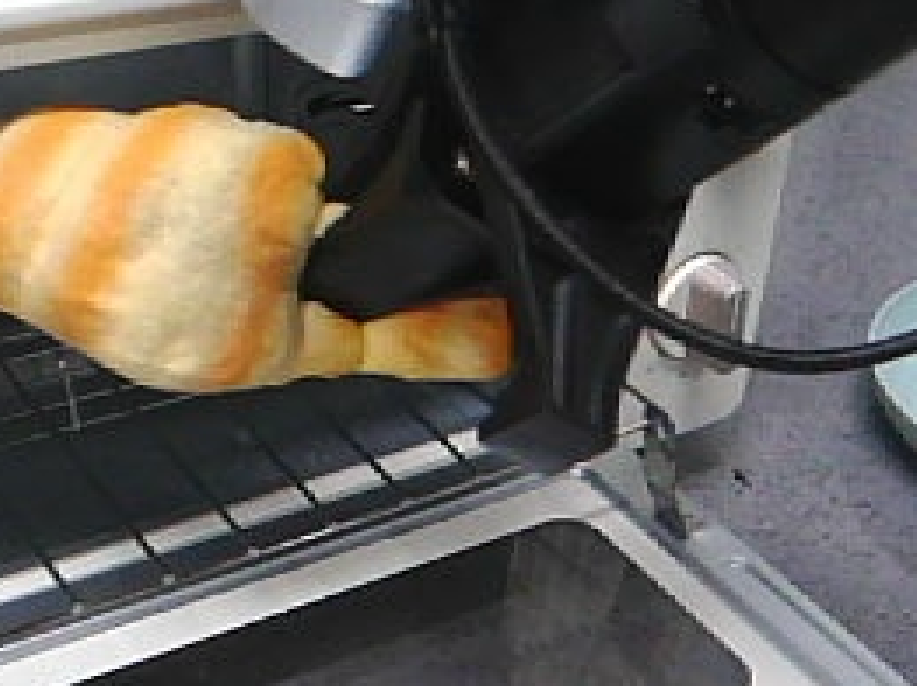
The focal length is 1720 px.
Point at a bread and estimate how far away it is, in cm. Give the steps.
Position in the image: (152, 236)
Edge pixels: (170, 110), (178, 390)
Span in the image = √((178 − 170)² + (390 − 110)²) = 280 px
Actual span ≈ 6.4 cm
Distance = focal length × actual span / span in the image = 1720 × 6.4 / 280 = 39.3 cm
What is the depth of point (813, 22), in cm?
29.8
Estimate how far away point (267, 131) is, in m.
0.393
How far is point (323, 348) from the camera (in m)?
0.404
